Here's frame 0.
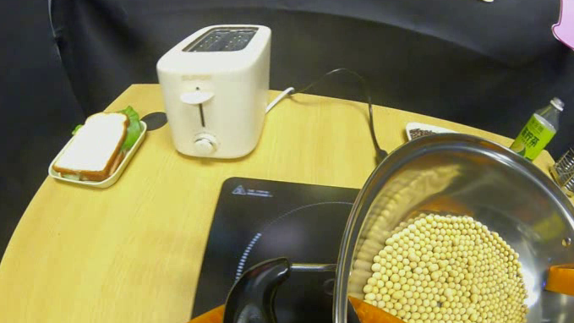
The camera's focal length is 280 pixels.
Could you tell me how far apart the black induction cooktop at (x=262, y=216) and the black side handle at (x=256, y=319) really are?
It's about 0.172 m.
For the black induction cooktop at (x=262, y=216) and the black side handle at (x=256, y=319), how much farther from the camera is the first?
Close to 0.172 m.
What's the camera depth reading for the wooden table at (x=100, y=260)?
Looks like 0.243 m.
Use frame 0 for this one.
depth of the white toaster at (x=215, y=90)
I'd estimate 0.295 m.
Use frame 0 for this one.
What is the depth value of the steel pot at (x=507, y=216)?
Roughly 0.188 m from the viewpoint.
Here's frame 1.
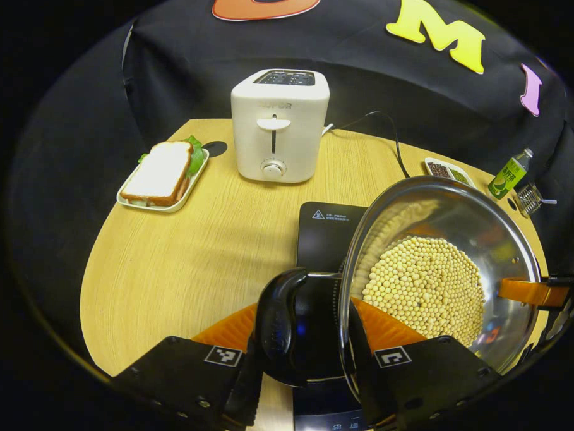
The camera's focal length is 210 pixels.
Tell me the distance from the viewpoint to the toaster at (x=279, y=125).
It's 0.215 m away.
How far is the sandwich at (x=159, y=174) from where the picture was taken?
Looks like 0.254 m.
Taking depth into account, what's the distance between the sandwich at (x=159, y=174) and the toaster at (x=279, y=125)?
It comes to 0.191 m.
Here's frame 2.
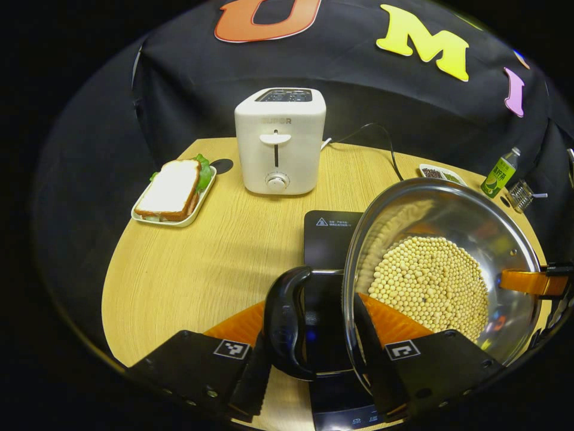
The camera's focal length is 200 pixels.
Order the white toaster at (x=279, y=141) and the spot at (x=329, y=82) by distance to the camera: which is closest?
Pretty sure it's the white toaster at (x=279, y=141).
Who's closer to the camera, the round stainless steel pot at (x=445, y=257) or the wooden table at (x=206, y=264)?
The round stainless steel pot, it seems.
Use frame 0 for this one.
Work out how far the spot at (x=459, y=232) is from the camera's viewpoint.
Roughly 0.188 m.
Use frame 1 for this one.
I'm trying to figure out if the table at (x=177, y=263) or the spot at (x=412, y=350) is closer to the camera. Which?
Should be the spot at (x=412, y=350).
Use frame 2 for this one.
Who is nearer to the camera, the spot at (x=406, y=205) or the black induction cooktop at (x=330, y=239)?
Pretty sure it's the spot at (x=406, y=205).
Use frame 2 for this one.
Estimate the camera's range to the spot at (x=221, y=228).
That's 0.271 m.
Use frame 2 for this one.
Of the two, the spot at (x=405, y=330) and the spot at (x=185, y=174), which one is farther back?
The spot at (x=185, y=174) is the more distant one.
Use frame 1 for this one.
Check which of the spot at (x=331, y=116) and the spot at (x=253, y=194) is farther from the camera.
That would be the spot at (x=331, y=116).
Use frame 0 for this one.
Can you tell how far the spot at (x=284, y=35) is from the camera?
Roughly 0.507 m from the viewpoint.
